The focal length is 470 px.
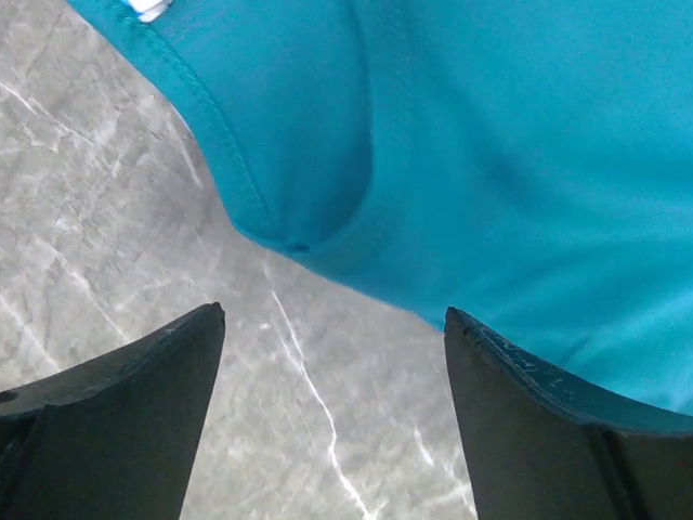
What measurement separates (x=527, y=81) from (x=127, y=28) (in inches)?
4.99

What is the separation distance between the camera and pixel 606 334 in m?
0.18

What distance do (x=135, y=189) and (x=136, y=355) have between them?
0.296 ft

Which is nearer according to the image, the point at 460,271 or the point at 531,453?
the point at 531,453

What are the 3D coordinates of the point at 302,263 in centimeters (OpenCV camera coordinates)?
(-1.7, 0.2, 18.0)

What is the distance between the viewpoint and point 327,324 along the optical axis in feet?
0.64

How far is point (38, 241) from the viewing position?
0.18m

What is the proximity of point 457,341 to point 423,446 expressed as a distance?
119mm

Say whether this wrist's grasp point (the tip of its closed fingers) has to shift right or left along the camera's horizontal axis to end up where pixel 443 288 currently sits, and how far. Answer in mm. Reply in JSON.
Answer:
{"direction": "right", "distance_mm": 42}

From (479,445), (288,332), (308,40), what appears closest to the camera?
(479,445)

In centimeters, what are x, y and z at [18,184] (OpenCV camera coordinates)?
(-11.9, -2.7, 16.9)

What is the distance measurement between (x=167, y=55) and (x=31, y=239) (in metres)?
0.09

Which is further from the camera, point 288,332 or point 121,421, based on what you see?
point 288,332

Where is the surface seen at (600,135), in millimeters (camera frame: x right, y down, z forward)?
(85, -41, 154)

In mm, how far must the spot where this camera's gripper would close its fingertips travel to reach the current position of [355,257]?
33

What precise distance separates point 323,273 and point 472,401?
0.09 meters

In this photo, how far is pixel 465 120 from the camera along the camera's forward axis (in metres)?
0.15

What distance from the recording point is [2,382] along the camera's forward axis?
8.29 inches

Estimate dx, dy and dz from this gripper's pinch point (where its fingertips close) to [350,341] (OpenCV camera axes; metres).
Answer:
(0.006, 0.017, 0.051)

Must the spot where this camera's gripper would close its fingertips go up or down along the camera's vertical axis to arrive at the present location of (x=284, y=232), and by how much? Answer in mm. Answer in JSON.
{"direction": "up", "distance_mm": 29}

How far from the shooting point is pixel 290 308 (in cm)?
19.2

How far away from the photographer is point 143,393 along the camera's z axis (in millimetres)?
93

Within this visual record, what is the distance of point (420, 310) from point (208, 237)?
0.288ft

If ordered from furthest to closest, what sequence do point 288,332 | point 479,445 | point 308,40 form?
point 288,332 > point 308,40 > point 479,445

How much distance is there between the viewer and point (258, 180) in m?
0.17

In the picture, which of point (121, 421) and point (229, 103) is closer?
point (121, 421)

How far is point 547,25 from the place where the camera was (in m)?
0.14
